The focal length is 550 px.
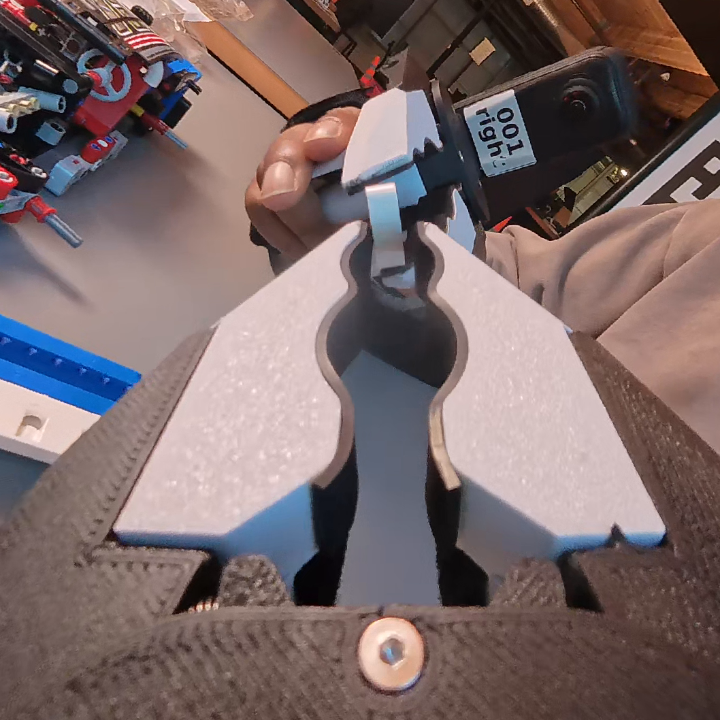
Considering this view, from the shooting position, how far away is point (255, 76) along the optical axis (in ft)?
2.013

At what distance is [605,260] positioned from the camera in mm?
413

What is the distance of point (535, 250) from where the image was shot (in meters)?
0.454

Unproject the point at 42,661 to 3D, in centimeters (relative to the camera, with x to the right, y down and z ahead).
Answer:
(-3.0, 2.8, 6.0)

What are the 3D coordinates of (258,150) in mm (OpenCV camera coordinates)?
(-92, -201, 491)

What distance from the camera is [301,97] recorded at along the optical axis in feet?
2.075

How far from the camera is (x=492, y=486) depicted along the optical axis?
0.235ft

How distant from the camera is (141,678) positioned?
55 millimetres

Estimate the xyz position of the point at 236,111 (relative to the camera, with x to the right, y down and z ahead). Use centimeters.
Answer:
(-12.1, -25.3, 52.0)

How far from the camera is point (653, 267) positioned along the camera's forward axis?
1.289ft

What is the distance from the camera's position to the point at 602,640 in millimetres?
55

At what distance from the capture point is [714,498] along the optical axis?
69mm

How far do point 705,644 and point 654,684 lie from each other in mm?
10
